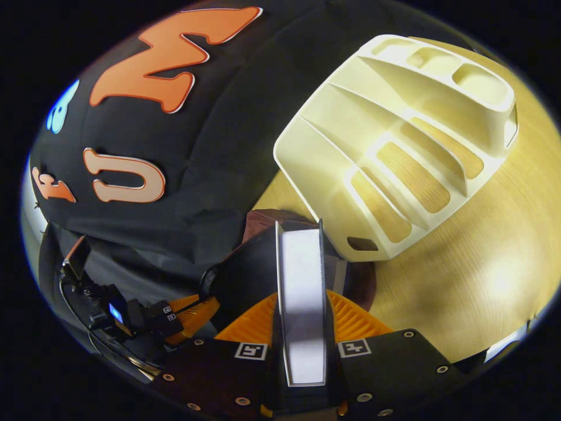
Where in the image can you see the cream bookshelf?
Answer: (405, 152)
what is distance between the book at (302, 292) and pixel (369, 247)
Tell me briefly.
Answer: Straight line: 198 mm.
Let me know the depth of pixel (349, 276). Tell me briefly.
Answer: I'd estimate 288 mm.
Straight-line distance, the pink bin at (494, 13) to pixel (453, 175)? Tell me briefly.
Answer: This photo doesn't show any pink bin.
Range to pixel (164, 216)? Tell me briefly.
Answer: 634 mm or so.
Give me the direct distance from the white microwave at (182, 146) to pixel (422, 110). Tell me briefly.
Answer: I don't see a white microwave.
